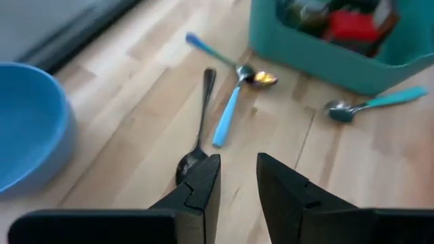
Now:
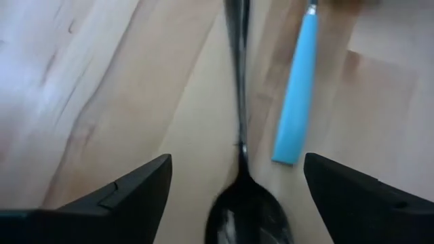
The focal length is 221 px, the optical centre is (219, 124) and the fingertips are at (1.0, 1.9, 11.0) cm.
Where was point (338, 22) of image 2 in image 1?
[250, 94]
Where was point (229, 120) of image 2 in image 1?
[196, 125]
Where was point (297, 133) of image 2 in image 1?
[224, 133]
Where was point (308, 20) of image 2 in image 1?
[236, 91]
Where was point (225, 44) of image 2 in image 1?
[200, 95]
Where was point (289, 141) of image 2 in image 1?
[221, 137]
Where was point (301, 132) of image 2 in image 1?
[226, 134]
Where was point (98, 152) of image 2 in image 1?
[134, 130]
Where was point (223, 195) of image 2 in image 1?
[187, 155]
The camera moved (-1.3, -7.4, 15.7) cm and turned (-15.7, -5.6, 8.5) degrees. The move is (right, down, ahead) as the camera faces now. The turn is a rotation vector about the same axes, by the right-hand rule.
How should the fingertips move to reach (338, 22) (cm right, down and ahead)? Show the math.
Same point in image 1: (250, 94)
Lens distortion: small
With the camera's turn undone = (250, 94) rotated by (15.7, 5.6, -8.5) degrees = (266, 21)
Parallax in x = 266 − 338 = -72 px
Pixels from centre = 266 − 219 = 47 px
Depth = (focal length × move right − pixels from centre × move ahead) ÷ parallax = (221 × (-1.3) − 47 × 15.7) ÷ (-72) = (-287.3 − 737.9) ÷ (-72) = -1025.2 ÷ (-72) = 14.2 cm
Right of the camera ≈ 7.8 cm
Down from the camera ≈ -6.7 cm
From the fingertips = (right, down, depth) − fingertips = (7.8, -6.7, 14.2) − (1.0, 1.9, 11.0) = (6.8, -8.6, 3.2) cm
Between the fingers? no
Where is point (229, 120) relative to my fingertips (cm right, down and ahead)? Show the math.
Same point in image 1: (196, 125)
Lens distortion: small
With the camera's turn undone = (196, 125) rotated by (15.7, 5.6, -8.5) degrees = (213, 65)
Parallax in y = 65 − 120 = -55 px
Pixels from centre = 65 − 124 = -59 px
Depth = (focal length × move down − pixels from centre × move ahead) ÷ parallax = (221 × (-7.4) − (-59) × 15.7) ÷ (-55) = (-1635.4 − (-926.3)) ÷ (-55) = -709.1 ÷ (-55) = 12.9 cm
Right of the camera = (x − centre x) × depth ÷ focal length = (229 − 219) × 12.9 ÷ 221 = 0.6 cm
Down from the camera = (y − centre y) × depth ÷ focal length = (120 − 124) × 12.9 ÷ 221 = -0.2 cm
From the fingertips = (right, down, depth) − fingertips = (0.6, -0.2, 12.9) − (1.0, 1.9, 11.0) = (-0.4, -2.1, 1.9) cm
Between the fingers? no
